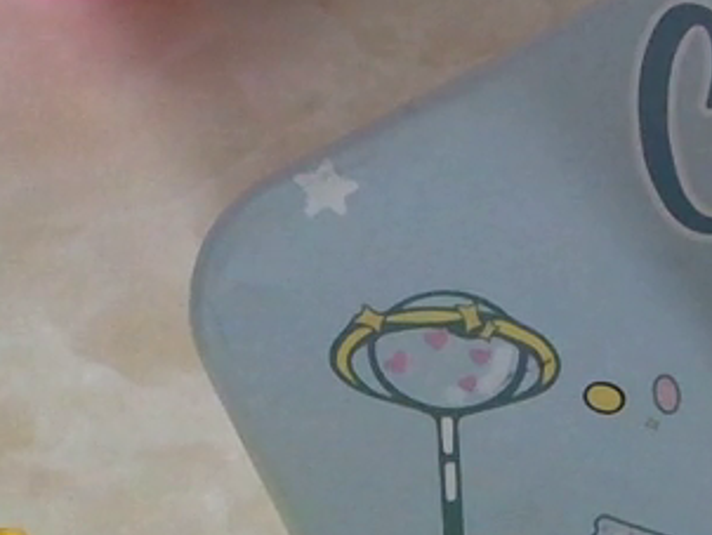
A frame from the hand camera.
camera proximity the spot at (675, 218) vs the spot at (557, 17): The spot at (675, 218)
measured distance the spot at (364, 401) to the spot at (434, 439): 8 mm
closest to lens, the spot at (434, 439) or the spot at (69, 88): The spot at (434, 439)
